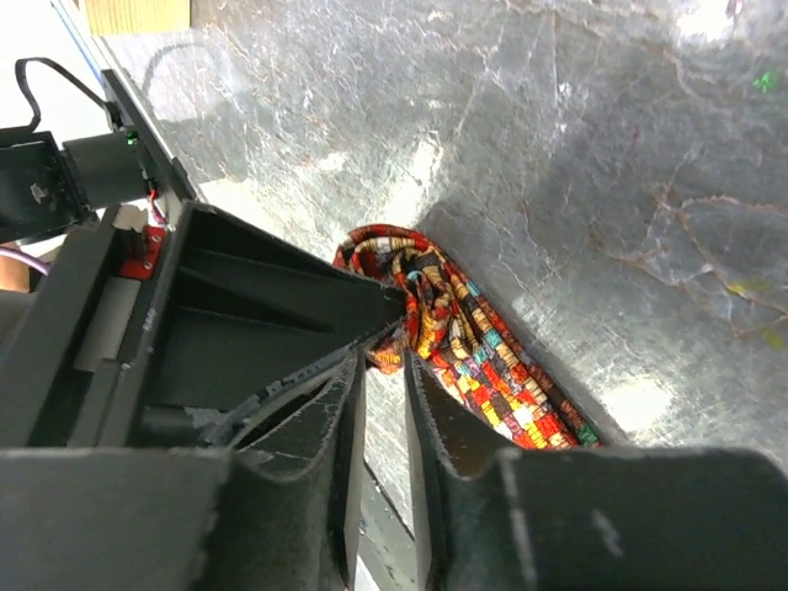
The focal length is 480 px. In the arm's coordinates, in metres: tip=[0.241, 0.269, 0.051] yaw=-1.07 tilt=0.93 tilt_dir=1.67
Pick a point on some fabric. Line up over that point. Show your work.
Fabric: pixel (485, 369)
Spot straight below the gripper: (460, 324)
Offset right in the image ≈ 0.012 m
Offset up in the image ≈ -0.013 m
Image right, in the arm's axes = (cos(yaw), sin(yaw)) = (cos(-1.07), sin(-1.07)) = (0.480, -0.877)
Image up, in the arm's axes = (-sin(yaw), cos(yaw)) = (0.877, 0.480)
Move = offset right · image right + offset up · image up = 0.012 · (0.480, -0.877) + (-0.013) · (0.877, 0.480) = (-0.006, -0.017) m
Target = tip + move = (0.241, 0.269) + (-0.006, -0.017) = (0.235, 0.252) m
Distance to move = √((-0.006)² + (-0.017)²) = 0.018 m
Lined up to begin with (within 0.02 m)? 0.018 < 0.02, so yes
